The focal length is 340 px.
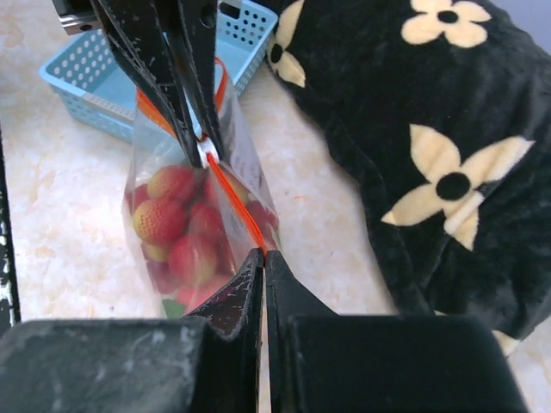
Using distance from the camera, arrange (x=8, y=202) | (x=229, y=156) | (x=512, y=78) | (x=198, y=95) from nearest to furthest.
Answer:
(x=198, y=95) < (x=229, y=156) < (x=512, y=78) < (x=8, y=202)

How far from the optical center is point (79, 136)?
1.504 feet

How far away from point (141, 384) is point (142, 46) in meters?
0.14

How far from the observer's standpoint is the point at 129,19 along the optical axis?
0.419 ft

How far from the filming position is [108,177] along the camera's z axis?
440 millimetres

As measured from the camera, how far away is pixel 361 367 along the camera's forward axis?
0.103ft

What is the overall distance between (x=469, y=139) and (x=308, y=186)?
8.46 inches

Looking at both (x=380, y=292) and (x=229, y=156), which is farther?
(x=380, y=292)

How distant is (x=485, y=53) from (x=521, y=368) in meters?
0.40

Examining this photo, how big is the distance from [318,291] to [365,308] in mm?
65

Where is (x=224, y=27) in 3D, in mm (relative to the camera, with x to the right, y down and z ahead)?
(-87, -312, 572)

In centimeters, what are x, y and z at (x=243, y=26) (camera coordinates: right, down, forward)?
(-5.4, -30.6, 56.0)

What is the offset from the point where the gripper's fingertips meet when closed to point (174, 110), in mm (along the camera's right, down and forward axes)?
(-45, -68, 15)

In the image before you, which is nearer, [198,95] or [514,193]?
[198,95]

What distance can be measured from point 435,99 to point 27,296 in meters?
0.50

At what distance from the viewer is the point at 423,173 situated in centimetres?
38.0

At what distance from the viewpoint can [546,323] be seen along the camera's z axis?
472 mm

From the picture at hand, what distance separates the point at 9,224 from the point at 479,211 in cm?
52.2

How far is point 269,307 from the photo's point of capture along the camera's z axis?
0.09 meters

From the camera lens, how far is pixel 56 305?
0.36 meters

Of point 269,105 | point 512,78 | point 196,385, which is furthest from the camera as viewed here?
point 269,105

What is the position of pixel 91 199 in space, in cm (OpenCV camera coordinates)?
(-23.1, -1.3, 42.2)

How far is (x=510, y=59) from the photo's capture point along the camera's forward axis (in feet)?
1.24

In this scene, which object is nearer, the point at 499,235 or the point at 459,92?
the point at 499,235

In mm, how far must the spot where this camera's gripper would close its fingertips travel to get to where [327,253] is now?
316

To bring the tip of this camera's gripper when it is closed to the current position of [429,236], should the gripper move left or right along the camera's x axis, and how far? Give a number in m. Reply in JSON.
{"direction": "right", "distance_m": 0.176}

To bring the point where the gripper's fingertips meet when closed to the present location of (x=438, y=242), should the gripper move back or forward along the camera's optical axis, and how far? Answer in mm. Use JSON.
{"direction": "forward", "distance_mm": 213}
